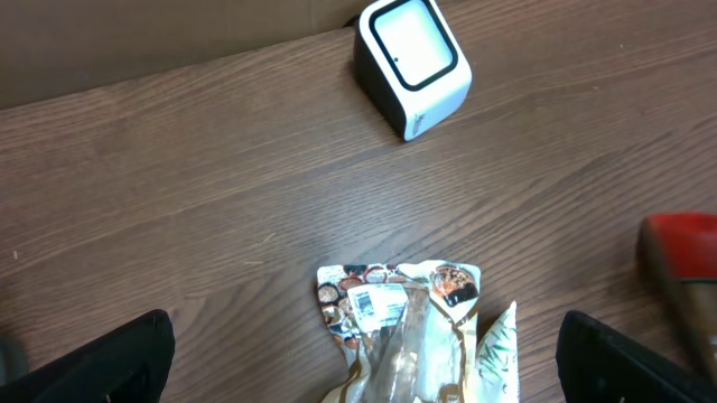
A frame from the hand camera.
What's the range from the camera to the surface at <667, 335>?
37.4 centimeters
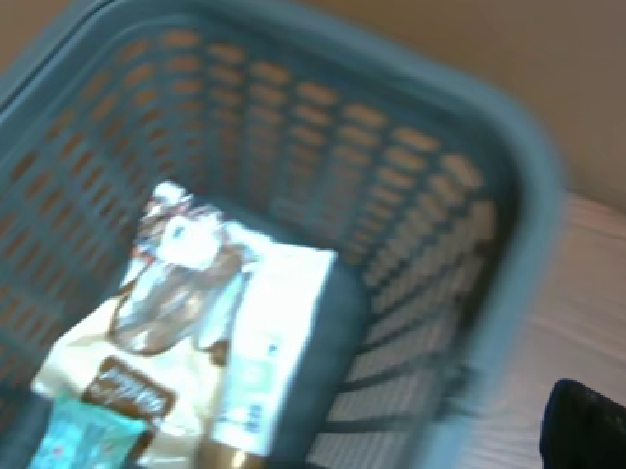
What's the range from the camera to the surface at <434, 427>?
23.3 centimeters
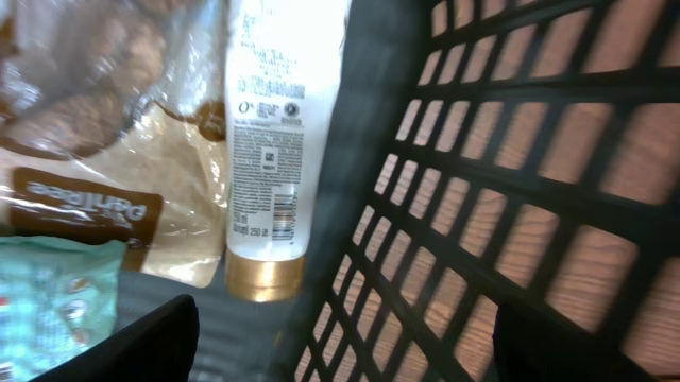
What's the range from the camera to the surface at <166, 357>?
8.0 centimeters
